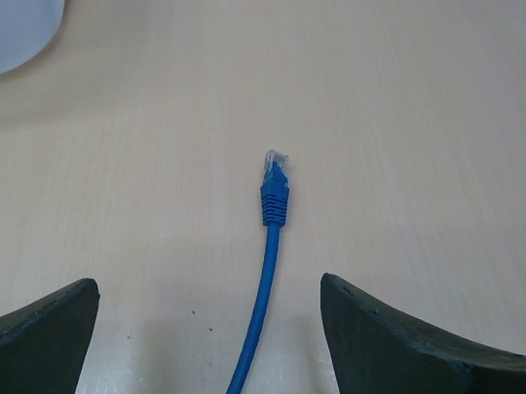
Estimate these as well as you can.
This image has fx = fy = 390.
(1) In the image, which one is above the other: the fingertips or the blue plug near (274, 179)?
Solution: the blue plug near (274, 179)
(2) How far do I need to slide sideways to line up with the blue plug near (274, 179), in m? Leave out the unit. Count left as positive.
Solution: -0.034
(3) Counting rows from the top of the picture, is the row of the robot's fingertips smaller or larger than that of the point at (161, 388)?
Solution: smaller
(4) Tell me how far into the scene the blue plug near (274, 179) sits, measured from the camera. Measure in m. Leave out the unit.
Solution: 0.207
